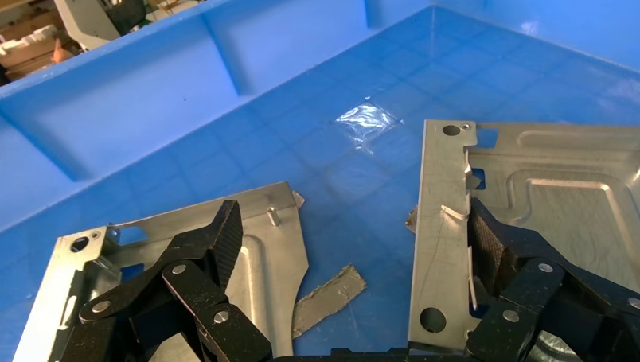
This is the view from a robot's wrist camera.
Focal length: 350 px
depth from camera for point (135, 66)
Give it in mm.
210 mm
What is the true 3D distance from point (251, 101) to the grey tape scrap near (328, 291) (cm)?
16.2 cm
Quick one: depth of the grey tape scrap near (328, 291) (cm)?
14.8 cm
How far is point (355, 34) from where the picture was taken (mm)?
275 mm
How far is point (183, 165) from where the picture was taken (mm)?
226 mm
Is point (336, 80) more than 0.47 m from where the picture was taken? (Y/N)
N
